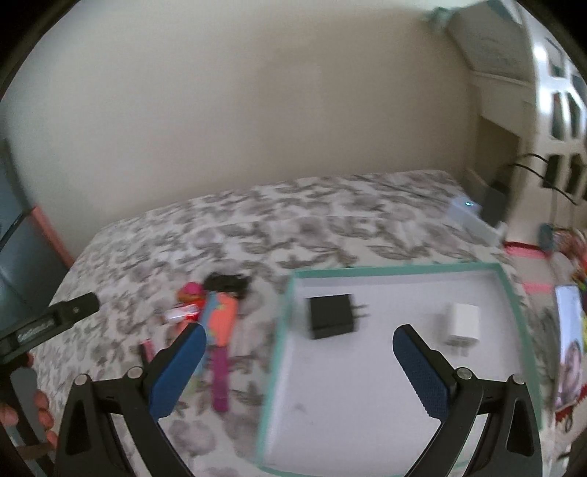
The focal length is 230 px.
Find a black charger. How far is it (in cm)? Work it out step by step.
Pixel: (332, 316)
Edges: (309, 318), (354, 314)
Apparent size = √((354 − 309)² + (318 − 314)²) = 45 px
True size ≈ 4.8 cm
Depth = focal length × true size / apparent size = 230 × 4.8 / 45 = 24.5 cm
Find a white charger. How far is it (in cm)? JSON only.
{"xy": [463, 324], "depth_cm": 18.4}
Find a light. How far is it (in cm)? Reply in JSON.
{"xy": [466, 209], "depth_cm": 30.3}
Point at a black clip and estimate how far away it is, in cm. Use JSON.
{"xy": [228, 283], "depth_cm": 30.2}
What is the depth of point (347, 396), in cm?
19.2
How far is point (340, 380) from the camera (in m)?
0.205
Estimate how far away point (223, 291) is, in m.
0.294
